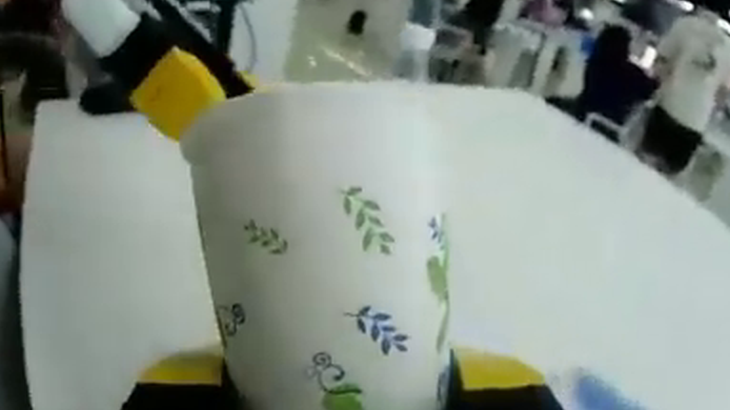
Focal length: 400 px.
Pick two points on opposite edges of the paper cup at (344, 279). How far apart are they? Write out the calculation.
Physical size ≈ 5.2 cm
Endpoints: (216, 305), (446, 259)
Size in pixels = sqrt((446 - 216)^2 + (305 - 259)^2) = 235 px
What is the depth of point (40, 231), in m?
0.261
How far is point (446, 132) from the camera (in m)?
0.637
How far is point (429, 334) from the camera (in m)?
0.082
